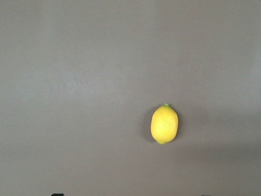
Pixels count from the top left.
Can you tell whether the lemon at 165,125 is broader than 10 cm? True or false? False.
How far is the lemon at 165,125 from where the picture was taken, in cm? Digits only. 51.4
